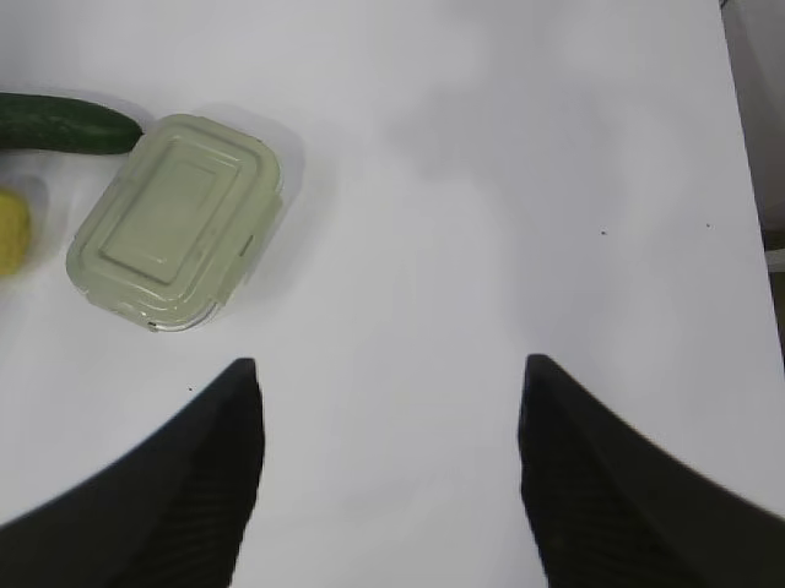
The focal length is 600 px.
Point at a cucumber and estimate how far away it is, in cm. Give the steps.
Pixel: (50, 123)
Edges: (68, 152), (71, 99)
Apparent size = sqrt((71 - 68)^2 + (152 - 99)^2) = 53 px
True size ≈ 4.0 cm
Distance = focal length * true size / apparent size = 600 * 4.0 / 53 = 45.3 cm
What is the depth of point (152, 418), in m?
0.410
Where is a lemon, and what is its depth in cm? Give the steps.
Pixel: (15, 213)
Edges: (15, 194), (15, 271)
Apparent size = 271 - 194 = 77 px
True size ≈ 5.5 cm
Distance = focal length * true size / apparent size = 600 * 5.5 / 77 = 42.9 cm
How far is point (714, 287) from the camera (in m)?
0.436
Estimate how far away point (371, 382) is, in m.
0.416
